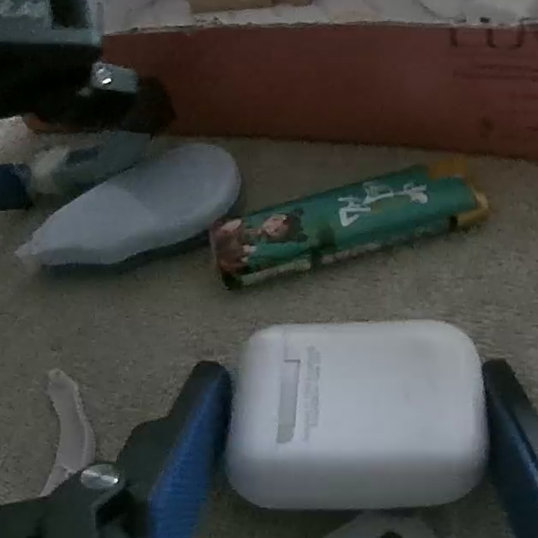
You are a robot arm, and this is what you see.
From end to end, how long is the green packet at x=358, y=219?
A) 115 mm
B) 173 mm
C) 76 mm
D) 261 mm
C)
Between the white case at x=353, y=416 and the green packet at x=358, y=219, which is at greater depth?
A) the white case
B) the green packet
B)
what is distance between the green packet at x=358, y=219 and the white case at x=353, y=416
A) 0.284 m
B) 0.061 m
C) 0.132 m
B)
